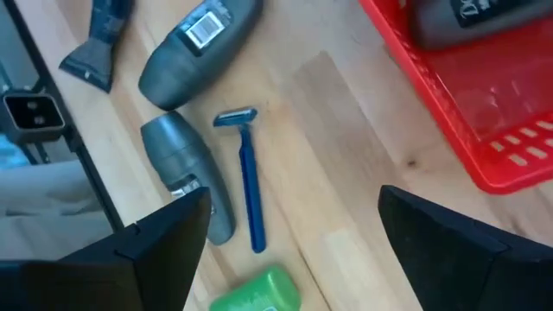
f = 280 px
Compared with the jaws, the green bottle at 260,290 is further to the left in the image.
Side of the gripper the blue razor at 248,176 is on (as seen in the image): left
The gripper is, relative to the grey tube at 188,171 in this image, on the right.
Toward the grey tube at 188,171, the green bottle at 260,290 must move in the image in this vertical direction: up.
